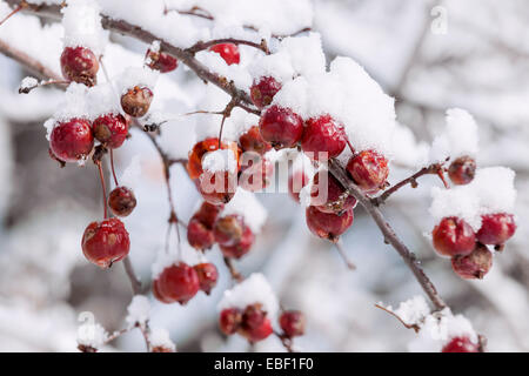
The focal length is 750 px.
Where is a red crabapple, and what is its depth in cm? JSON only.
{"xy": [106, 242], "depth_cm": 23.8}
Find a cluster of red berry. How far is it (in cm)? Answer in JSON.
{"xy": [466, 236], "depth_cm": 23.0}
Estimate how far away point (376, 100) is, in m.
0.233
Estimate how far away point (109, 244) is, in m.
0.238
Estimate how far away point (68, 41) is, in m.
0.245
